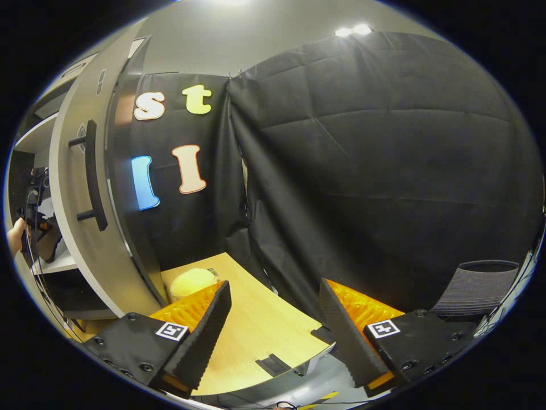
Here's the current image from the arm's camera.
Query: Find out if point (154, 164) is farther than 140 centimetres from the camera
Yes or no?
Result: No.
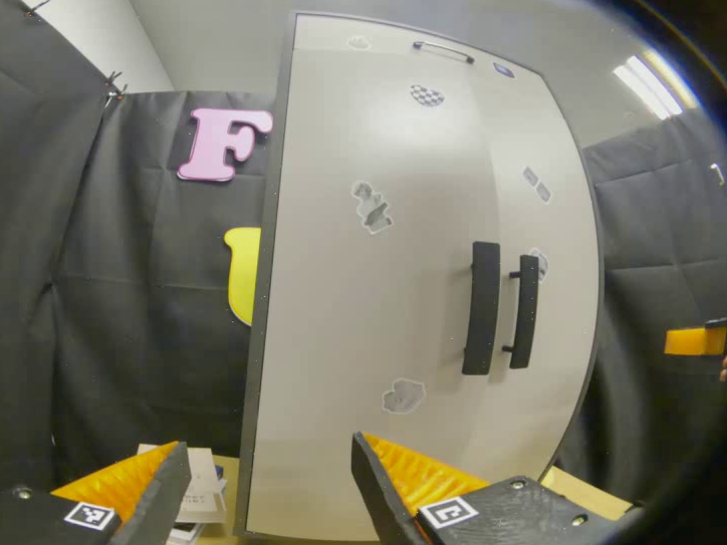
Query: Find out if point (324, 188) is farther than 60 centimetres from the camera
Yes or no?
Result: No.
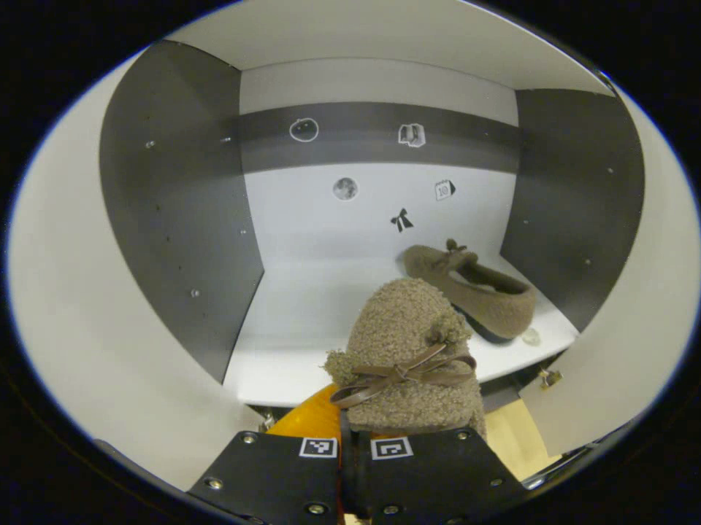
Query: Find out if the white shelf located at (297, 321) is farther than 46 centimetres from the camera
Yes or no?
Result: No.
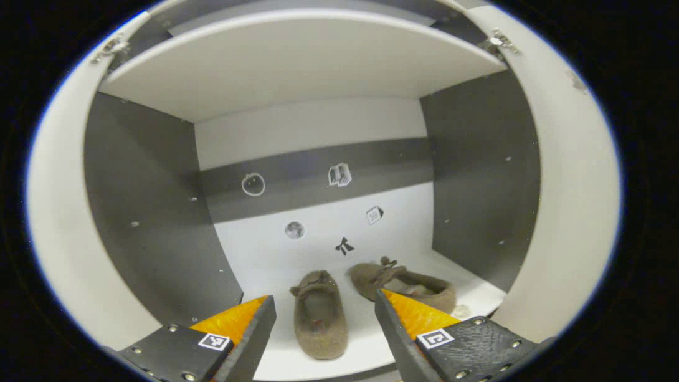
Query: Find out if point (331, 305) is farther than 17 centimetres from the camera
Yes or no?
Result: Yes.
